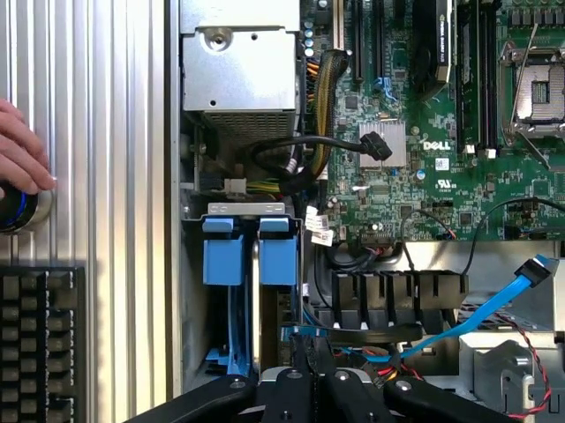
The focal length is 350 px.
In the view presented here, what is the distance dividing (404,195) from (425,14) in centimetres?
15.8

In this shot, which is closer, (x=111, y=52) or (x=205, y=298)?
(x=205, y=298)

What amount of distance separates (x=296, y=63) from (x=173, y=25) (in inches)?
2.76

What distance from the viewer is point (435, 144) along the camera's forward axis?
33.9 centimetres

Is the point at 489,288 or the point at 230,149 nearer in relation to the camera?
the point at 230,149

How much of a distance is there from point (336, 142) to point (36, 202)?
30.5cm

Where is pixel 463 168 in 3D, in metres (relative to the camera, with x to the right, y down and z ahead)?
(0.179, -0.046, 0.339)

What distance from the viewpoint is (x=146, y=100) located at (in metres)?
0.37

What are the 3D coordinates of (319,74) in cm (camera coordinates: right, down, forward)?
(2.8, -10.5, 25.6)

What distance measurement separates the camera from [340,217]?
13.34 inches

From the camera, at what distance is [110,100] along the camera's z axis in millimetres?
366

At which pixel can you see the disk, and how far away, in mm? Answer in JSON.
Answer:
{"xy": [278, 263], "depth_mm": 202}

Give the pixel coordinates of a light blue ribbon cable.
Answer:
[493, 303]

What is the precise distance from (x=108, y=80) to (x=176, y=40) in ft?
0.73

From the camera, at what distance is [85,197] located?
364mm

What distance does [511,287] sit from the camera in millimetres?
221

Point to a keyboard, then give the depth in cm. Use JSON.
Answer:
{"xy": [40, 343], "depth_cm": 32.7}

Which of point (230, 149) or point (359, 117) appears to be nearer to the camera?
point (230, 149)

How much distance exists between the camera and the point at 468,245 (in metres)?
0.35

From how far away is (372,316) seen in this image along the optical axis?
10.28 inches
